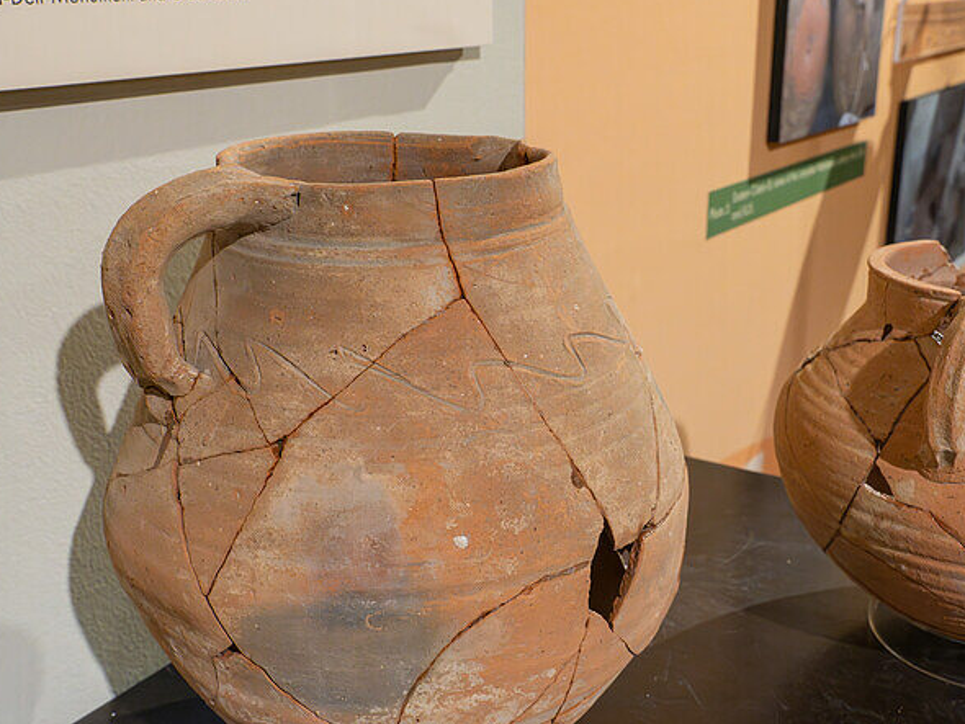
The framed photograph on wall at (x=939, y=167) — depth?
1. 3.60 metres
2. 1.90 metres
=> 2
